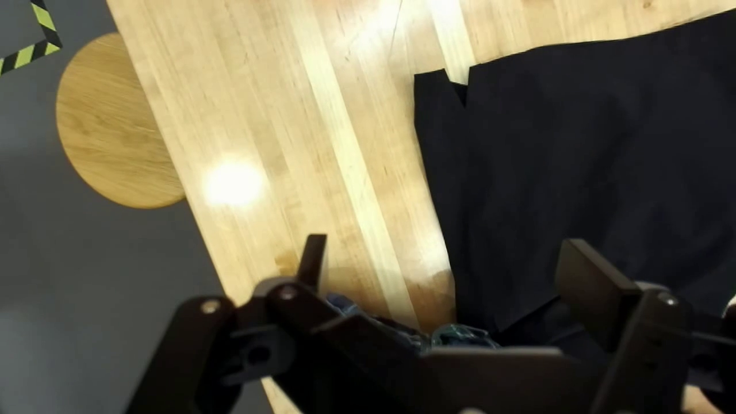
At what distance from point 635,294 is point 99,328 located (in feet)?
6.923

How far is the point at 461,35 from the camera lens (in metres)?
0.386

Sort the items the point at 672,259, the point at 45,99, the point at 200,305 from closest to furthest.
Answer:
the point at 200,305, the point at 672,259, the point at 45,99

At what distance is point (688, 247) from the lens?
13.95 inches

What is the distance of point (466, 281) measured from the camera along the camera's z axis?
40.9cm

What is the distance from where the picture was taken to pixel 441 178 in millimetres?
397

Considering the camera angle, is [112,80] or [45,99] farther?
[45,99]

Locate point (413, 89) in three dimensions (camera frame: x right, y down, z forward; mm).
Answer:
(42, -112, 400)

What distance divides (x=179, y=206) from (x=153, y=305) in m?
0.447

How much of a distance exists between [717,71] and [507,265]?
0.230 m

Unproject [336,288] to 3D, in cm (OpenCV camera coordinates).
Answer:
(-3.5, 8.8, 46.1)

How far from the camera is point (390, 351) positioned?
8.5cm

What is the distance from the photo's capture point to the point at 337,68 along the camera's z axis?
0.402 metres

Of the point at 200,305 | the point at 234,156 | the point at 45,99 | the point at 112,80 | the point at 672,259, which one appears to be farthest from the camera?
the point at 45,99

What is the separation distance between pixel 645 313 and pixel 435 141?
0.981ft

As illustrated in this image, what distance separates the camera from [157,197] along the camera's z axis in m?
0.820

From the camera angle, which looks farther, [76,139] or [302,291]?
[76,139]

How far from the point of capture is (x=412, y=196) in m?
0.424

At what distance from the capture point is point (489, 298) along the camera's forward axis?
1.277ft

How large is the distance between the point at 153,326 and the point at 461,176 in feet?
5.741

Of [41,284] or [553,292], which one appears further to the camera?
[41,284]

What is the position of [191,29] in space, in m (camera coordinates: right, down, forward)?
(-0.173, -0.174, 0.412)

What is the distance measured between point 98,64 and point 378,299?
0.683 meters
